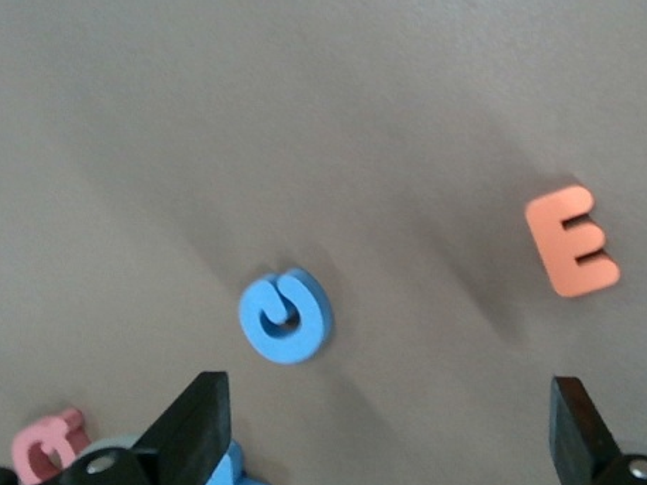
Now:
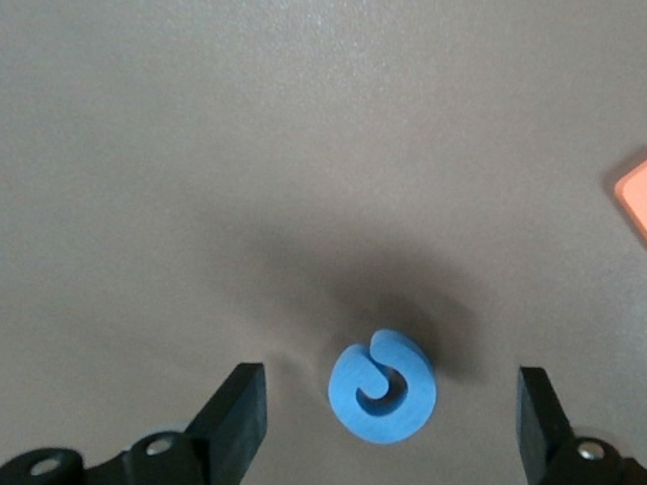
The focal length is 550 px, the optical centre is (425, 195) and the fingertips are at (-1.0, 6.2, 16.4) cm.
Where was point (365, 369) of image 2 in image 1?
[271, 296]
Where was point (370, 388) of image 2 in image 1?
[273, 313]
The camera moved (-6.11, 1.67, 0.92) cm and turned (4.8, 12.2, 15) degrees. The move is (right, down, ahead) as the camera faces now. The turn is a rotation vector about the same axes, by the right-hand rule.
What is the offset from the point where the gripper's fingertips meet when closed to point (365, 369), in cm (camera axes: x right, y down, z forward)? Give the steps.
Match in image 1: (271, 296)
Lens distortion: small
With the camera's turn undone = (271, 296) rotated by (-4.8, -12.2, -15) degrees = (173, 412)
Parallax in x = 173 - 365 = -192 px
Pixels from centre = 173 - 425 = -252 px
Depth = (focal length * move right - pixels from centre * move ahead) / parallax = (550 * (-6.11) - (-252) * 0.92) / (-192) = (-3360.5 - (-231.84)) / (-192) = -3128.66 / (-192) = 16.3 cm
Right of the camera = (x - centre x) * depth / focal length = (365 - 425) * 16.3 / 550 = -1.8 cm
Down from the camera = (y - centre y) * depth / focal length = (369 - 195) * 16.3 / 550 = 5.2 cm
Offset = (right, down, depth) - fingertips = (-1.8, 5.2, 16.3) - (-1.0, 6.2, 16.4) = (-0.8, -1.0, -0.1) cm
Between the fingers? maybe
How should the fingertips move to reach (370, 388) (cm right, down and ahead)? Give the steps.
Match in image 1: (273, 313)
Lens distortion: small
With the camera's turn undone = (273, 313) rotated by (-4.8, -12.2, -15) degrees = (180, 430)
Parallax in x = 180 - 370 = -190 px
Pixels from centre = 180 - 425 = -245 px
Depth = (focal length * move right - pixels from centre * move ahead) / parallax = (550 * (-6.11) - (-245) * 0.92) / (-190) = (-3360.5 - (-225.4)) / (-190) = -3135.1 / (-190) = 16.5 cm
Right of the camera = (x - centre x) * depth / focal length = (370 - 425) * 16.5 / 550 = -1.6 cm
Down from the camera = (y - centre y) * depth / focal length = (388 - 195) * 16.5 / 550 = 5.8 cm
Offset = (right, down, depth) - fingertips = (-1.6, 5.8, 16.5) - (-1.0, 6.2, 16.4) = (-0.6, -0.4, 0.1) cm
Between the fingers? yes
